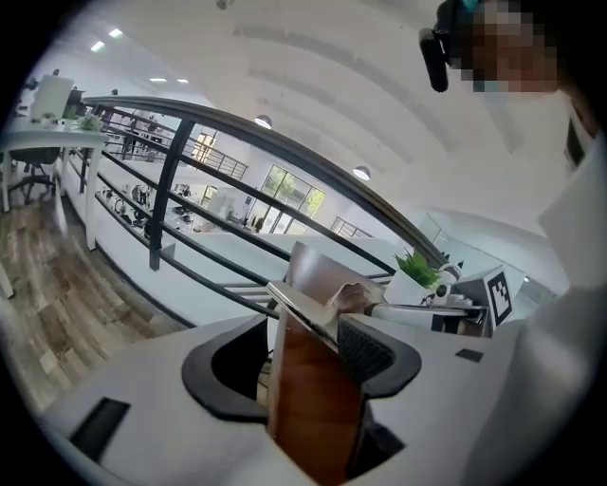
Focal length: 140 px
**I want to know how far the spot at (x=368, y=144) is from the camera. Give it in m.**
3.67 meters

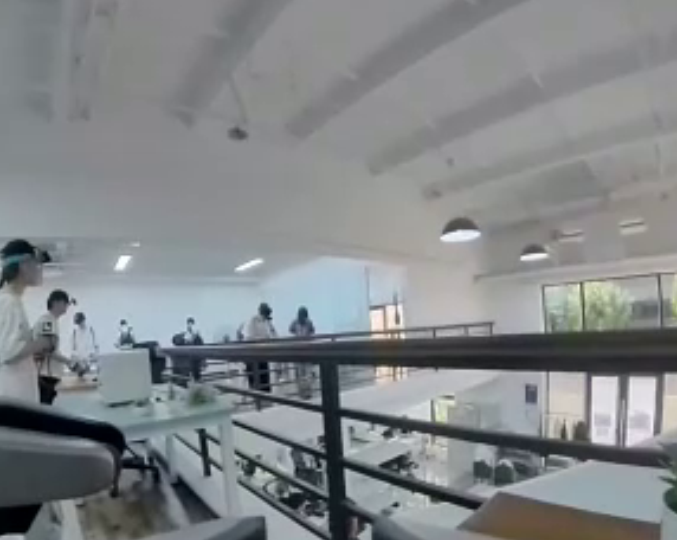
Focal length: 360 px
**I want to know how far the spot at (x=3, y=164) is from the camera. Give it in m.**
2.72 meters

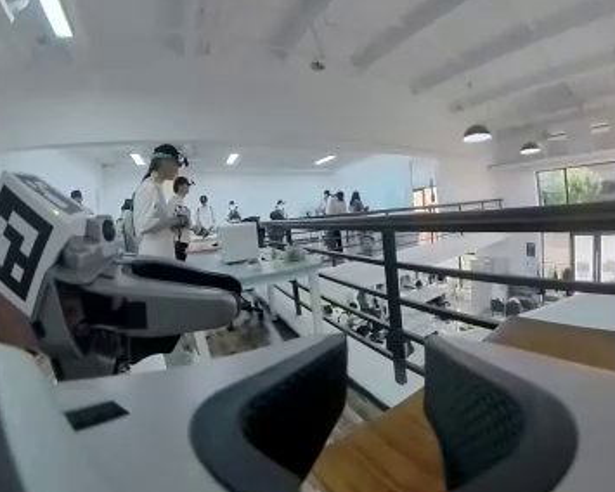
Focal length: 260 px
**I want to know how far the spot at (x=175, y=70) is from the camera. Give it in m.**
3.19 meters

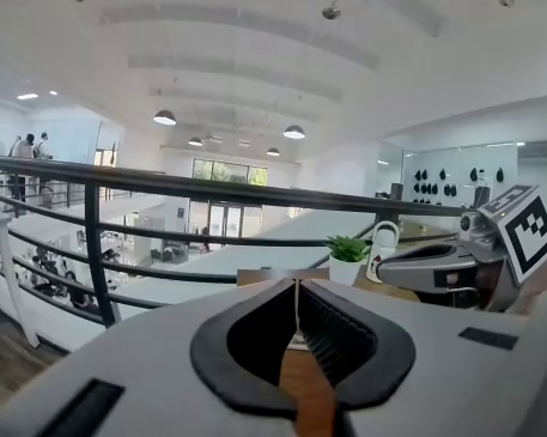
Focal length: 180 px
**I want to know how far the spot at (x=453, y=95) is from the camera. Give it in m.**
1.33 meters

